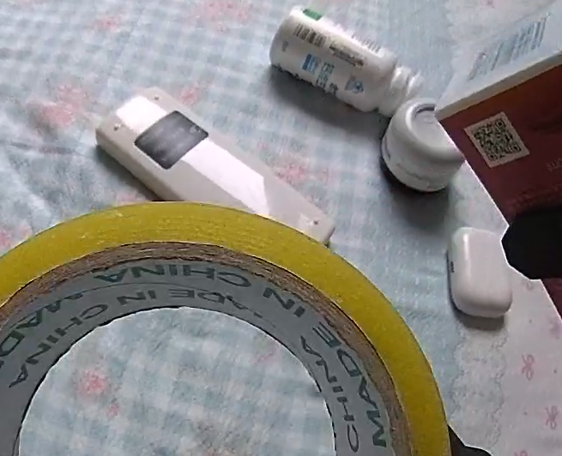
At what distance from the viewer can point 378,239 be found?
347 mm

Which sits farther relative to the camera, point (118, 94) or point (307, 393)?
point (118, 94)

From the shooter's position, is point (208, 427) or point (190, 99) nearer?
point (208, 427)

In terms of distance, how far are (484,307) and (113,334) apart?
23.1 cm

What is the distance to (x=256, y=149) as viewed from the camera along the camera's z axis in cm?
36.5

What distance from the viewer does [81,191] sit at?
324mm

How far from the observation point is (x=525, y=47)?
12.3 centimetres

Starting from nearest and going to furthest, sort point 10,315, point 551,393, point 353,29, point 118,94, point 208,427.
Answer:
point 10,315 < point 208,427 < point 551,393 < point 118,94 < point 353,29

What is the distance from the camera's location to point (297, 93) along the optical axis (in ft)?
1.302

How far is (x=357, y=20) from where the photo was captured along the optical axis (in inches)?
17.68

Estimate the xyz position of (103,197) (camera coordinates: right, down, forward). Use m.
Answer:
(-0.113, -0.020, 0.325)

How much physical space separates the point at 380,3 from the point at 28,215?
36.9 cm

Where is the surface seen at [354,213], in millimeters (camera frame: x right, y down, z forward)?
(50, -10, 354)

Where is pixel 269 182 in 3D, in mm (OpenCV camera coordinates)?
(-7, -29, 335)

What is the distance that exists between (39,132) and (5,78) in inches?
2.68

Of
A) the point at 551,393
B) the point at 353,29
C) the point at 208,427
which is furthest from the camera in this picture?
the point at 353,29

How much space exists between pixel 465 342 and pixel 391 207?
105 mm

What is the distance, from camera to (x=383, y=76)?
36.7cm

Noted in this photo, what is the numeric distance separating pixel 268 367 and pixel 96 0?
338 millimetres

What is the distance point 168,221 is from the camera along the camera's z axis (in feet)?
0.296

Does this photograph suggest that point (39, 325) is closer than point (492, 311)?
Yes

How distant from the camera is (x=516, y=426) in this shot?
0.985 ft

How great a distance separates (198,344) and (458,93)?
0.683 ft
